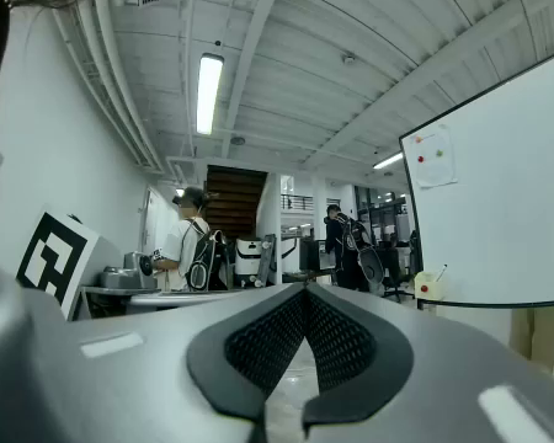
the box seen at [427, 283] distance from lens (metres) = 0.59
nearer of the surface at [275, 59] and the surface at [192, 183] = surface at [275, 59]
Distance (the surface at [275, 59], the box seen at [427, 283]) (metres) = 2.07
